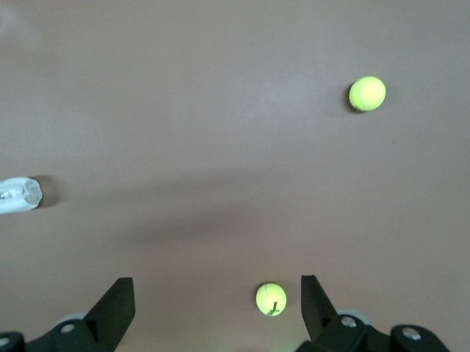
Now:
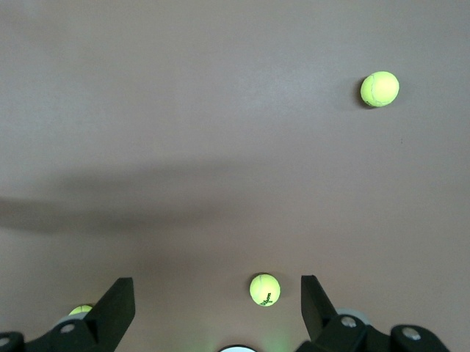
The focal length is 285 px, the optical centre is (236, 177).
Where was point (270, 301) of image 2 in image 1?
[277, 310]
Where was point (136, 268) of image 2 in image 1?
[142, 286]
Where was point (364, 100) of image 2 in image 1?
[353, 105]
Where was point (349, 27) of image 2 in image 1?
[332, 37]
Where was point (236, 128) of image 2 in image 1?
[231, 141]
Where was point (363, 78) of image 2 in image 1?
[351, 85]
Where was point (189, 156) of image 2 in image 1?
[188, 171]
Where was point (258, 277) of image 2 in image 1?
[263, 286]
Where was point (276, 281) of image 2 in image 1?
[282, 289]
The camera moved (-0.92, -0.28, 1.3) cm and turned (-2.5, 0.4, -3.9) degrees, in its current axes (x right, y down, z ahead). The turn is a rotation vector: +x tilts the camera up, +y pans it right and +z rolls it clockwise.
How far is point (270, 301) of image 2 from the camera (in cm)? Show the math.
Same point in image 1: (277, 310)
Lens distortion: small
Corrected for the turn = (277, 310) rotated by (2.5, -0.4, 3.9) degrees = (266, 297)
Disparity in x = 266 − 270 = -4 px, too small to triangulate
Depth by eye ≈ 61.8 cm
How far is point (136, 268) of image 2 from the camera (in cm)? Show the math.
Same point in image 1: (142, 286)
Lens distortion: small
Corrected for the turn = (142, 286) rotated by (2.5, -0.4, 3.9) degrees = (135, 266)
Disparity in y = 266 − 268 = -2 px, too small to triangulate
Depth by eye ≈ 68.2 cm
